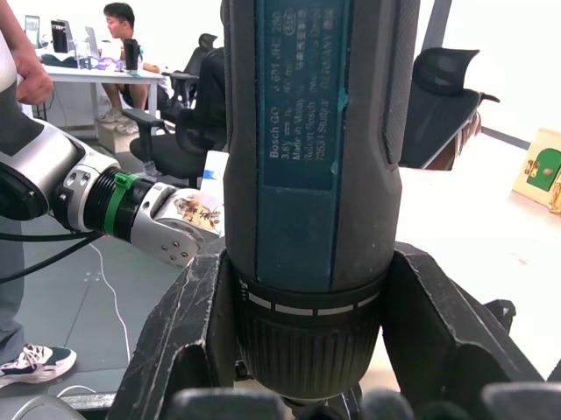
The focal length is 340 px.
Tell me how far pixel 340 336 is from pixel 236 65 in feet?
0.194

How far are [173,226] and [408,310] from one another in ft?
0.728

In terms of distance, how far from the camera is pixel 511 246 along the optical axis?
1.548 feet

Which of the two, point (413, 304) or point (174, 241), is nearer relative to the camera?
point (413, 304)

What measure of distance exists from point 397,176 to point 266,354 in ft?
0.163

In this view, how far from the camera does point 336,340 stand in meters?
0.075

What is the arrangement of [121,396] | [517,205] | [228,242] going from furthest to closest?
[517,205], [228,242], [121,396]

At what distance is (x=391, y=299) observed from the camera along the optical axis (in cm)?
8.0

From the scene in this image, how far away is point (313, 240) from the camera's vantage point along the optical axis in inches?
2.58

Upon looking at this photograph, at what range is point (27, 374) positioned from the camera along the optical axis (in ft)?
3.025

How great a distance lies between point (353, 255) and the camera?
67 millimetres

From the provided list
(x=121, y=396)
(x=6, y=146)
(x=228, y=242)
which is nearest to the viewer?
(x=121, y=396)

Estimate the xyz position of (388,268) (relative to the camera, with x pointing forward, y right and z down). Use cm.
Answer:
(7.7, 2.3, 1.4)

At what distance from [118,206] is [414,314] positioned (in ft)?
0.850

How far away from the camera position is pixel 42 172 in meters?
0.266

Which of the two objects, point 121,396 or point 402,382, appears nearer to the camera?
point 121,396

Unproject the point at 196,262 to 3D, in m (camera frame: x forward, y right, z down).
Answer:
(0.076, -0.019, 0.012)

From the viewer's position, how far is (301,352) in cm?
7.6

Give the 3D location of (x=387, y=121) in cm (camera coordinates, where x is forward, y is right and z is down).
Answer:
(6.3, 1.9, -1.6)

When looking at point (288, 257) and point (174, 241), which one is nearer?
point (288, 257)

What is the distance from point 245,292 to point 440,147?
45.65 inches

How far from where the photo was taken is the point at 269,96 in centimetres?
6.1

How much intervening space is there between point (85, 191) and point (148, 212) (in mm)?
54
